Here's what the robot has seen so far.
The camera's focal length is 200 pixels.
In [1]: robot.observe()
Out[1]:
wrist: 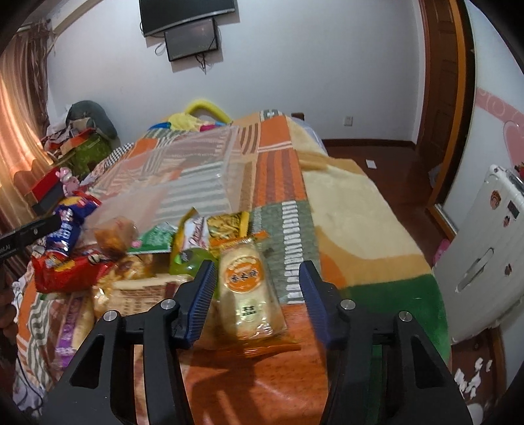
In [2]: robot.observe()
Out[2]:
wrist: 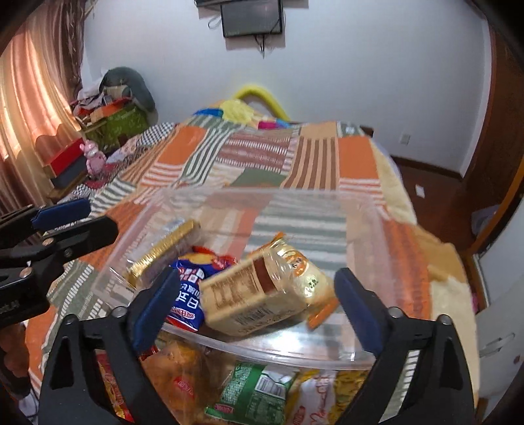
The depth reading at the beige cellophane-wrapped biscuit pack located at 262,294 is 12.4 centimeters.
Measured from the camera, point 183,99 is 136.8 centimeters away.
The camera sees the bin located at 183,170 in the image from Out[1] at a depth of 37.8 centimeters.
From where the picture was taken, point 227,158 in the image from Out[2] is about 51.5 centimeters away.
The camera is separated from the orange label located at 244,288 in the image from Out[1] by 13.6 centimeters.
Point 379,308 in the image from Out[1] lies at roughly 12.1 centimeters from the camera.
